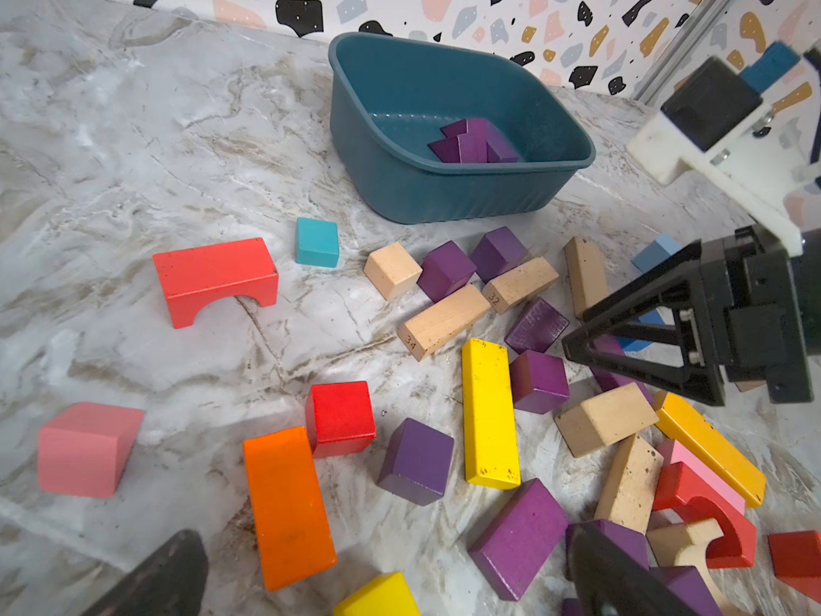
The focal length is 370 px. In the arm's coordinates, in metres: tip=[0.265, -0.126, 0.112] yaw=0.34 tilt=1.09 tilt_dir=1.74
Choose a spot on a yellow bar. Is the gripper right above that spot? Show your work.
Yellow bar: at (490, 437)
Going straight down, the gripper lands at: (338, 562)
Offset right in the image ≈ 0.089 m
Offset up in the image ≈ 0.062 m
Image right, in the arm's axes = (cos(yaw), sin(yaw)) = (cos(0.34), sin(0.34)) = (0.943, 0.333)
Image up, in the arm's axes = (-sin(yaw), cos(yaw)) = (-0.333, 0.943)
Move = offset right * image right + offset up * image up = 0.089 * (0.943, 0.333) + 0.062 * (-0.333, 0.943) = (0.063, 0.088) m
Target = tip + move = (0.265, -0.126) + (0.063, 0.088) = (0.328, -0.038) m
Length of the move = sqrt(0.063^2 + 0.088^2) = 0.108 m
Lined up (within 0.02 m)? 0.108 >= 0.02, so no
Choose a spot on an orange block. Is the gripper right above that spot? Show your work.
Orange block: at (294, 541)
Going straight down, the gripper lands at: (338, 562)
Offset right in the image ≈ -0.019 m
Offset up in the image ≈ 0.007 m
Image right, in the arm's axes = (cos(yaw), sin(yaw)) = (cos(0.34), sin(0.34)) = (0.943, 0.333)
Image up, in the arm's axes = (-sin(yaw), cos(yaw)) = (-0.333, 0.943)
Move = offset right * image right + offset up * image up = -0.019 * (0.943, 0.333) + 0.007 * (-0.333, 0.943) = (-0.020, 0.000) m
Target = tip + move = (0.265, -0.126) + (-0.020, 0.000) = (0.245, -0.126) m
Length of the move = sqrt((-0.020)^2 + 0.000^2) = 0.02000 m
Lined up (within 0.02 m)? 0.02000 >= 0.02, so no
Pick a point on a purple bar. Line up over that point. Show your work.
Purple bar: at (512, 550)
Going straight down, the gripper lands at: (338, 562)
Offset right in the image ≈ 0.094 m
Offset up in the image ≈ 0.008 m
Image right, in the arm's axes = (cos(yaw), sin(yaw)) = (cos(0.34), sin(0.34)) = (0.943, 0.333)
Image up, in the arm's axes = (-sin(yaw), cos(yaw)) = (-0.333, 0.943)
Move = offset right * image right + offset up * image up = 0.094 * (0.943, 0.333) + 0.008 * (-0.333, 0.943) = (0.086, 0.039) m
Target = tip + move = (0.265, -0.126) + (0.086, 0.039) = (0.351, -0.087) m
Length of the move = sqrt(0.086^2 + 0.039^2) = 0.094 m
Lined up already (within 0.02 m)? 0.094 >= 0.02, so no
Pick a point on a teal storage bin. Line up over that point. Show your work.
Teal storage bin: at (407, 86)
Going straight down, the gripper lands at: (338, 562)
Offset right in the image ≈ 0.036 m
Offset up in the image ≈ 0.382 m
Image right, in the arm's axes = (cos(yaw), sin(yaw)) = (cos(0.34), sin(0.34)) = (0.943, 0.333)
Image up, in the arm's axes = (-sin(yaw), cos(yaw)) = (-0.333, 0.943)
Move = offset right * image right + offset up * image up = 0.036 * (0.943, 0.333) + 0.382 * (-0.333, 0.943) = (-0.093, 0.372) m
Target = tip + move = (0.265, -0.126) + (-0.093, 0.372) = (0.172, 0.246) m
Length of the move = sqrt((-0.093)^2 + 0.372^2) = 0.383 m
Lined up already (within 0.02 m)? 0.383 >= 0.02, so no
